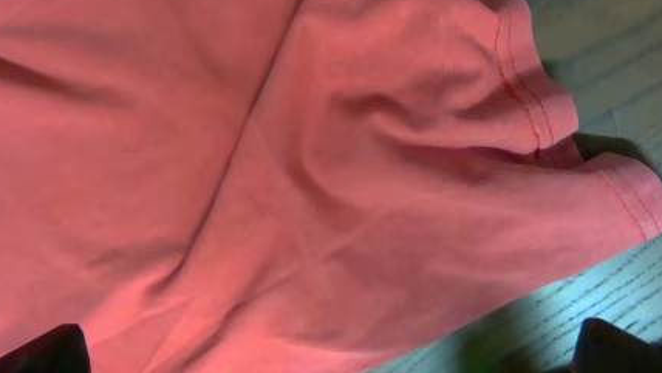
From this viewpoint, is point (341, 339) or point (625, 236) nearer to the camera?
point (625, 236)

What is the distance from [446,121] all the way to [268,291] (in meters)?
0.141

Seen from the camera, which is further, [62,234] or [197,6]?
[62,234]

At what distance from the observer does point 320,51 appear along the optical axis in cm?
24.5

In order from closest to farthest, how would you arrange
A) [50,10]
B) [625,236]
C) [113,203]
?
[625,236]
[50,10]
[113,203]

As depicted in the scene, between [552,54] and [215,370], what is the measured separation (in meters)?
0.265

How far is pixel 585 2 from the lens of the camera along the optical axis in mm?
214

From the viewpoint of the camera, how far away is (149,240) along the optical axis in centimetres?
30.2

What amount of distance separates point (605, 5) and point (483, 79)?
5.8 centimetres

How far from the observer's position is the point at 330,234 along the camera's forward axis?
0.902ft

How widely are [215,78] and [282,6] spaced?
0.168ft

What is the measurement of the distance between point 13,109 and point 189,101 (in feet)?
0.375

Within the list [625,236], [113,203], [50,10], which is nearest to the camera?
[625,236]

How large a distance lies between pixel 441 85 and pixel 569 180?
0.243 ft

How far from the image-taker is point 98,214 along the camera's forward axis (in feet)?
0.995

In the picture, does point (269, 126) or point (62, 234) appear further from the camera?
point (62, 234)

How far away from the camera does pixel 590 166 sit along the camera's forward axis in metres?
0.231

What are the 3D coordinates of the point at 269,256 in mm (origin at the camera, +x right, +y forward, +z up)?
(-35, 288, -40)

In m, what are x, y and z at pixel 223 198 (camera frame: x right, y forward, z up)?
(-0.060, 0.282, -0.007)

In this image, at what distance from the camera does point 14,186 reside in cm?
31.0

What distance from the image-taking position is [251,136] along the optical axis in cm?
26.6

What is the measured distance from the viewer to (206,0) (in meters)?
0.250

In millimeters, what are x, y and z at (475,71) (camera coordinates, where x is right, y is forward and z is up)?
(67, 232, 53)
